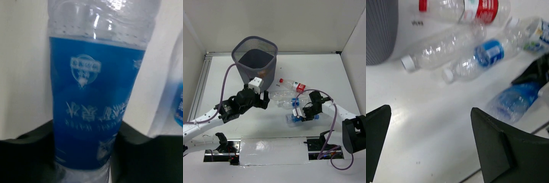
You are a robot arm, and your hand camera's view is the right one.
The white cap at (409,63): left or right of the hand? From what I can see, left.
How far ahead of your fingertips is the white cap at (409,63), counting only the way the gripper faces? 6.6 in or so.
